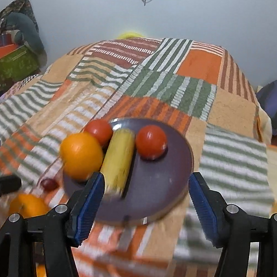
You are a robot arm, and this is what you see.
Input: What's the actual width across the yellow corn cob @ (120, 160) in millimeters? Answer in a sentence.
Output: I'd say 37 mm.
